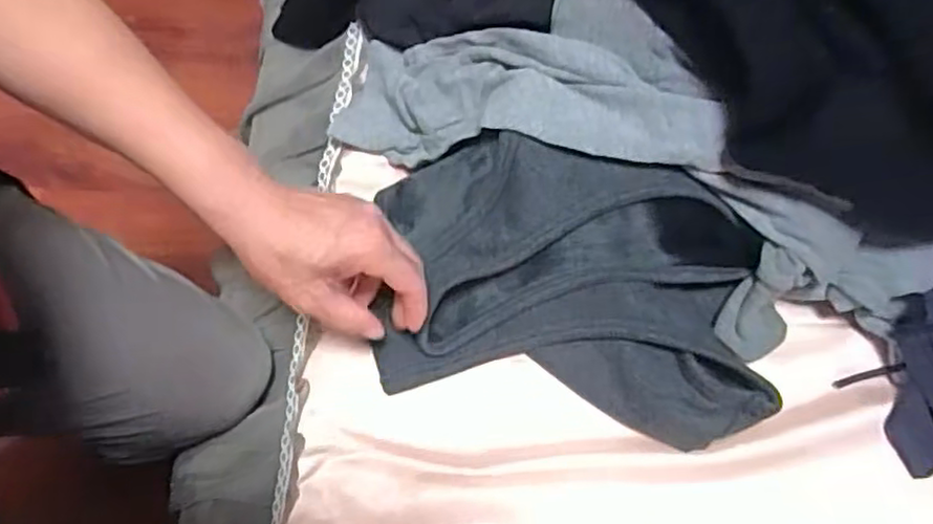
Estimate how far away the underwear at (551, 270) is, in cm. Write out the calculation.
Endpoints: (388, 329), (782, 406)
Actual size ≈ 27.1 cm
Apparent size = √((782 - 388)² + (406 - 329)²) = 401 px
Focal length ≈ 690 px
Distance from the camera = focal length · actual size / apparent size = 690 · 27.1 / 401 = 46.6 cm
